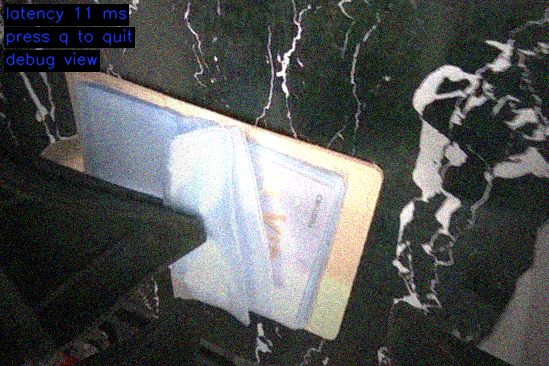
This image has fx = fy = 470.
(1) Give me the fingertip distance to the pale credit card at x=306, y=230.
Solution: Roughly 7cm
